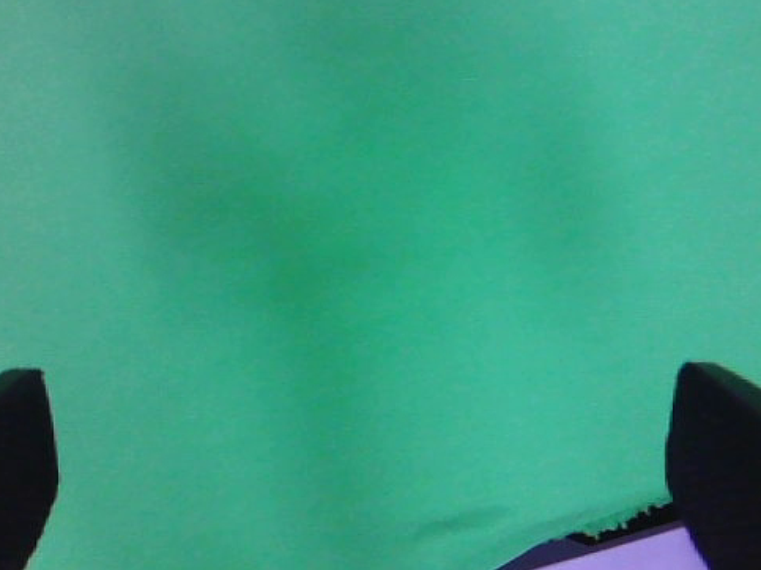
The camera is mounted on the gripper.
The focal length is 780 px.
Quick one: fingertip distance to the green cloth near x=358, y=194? 14.8 centimetres, roughly.
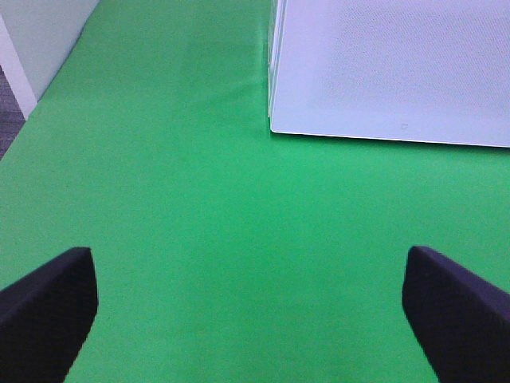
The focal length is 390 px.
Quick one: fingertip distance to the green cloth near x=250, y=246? 27.9 centimetres, roughly.
